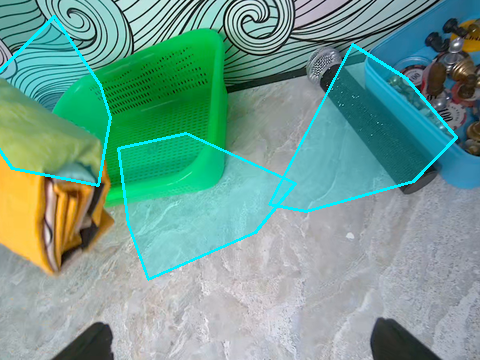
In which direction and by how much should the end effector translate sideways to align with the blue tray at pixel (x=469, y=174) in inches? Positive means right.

+8.9

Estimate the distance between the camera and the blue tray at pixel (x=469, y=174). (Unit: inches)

10.3

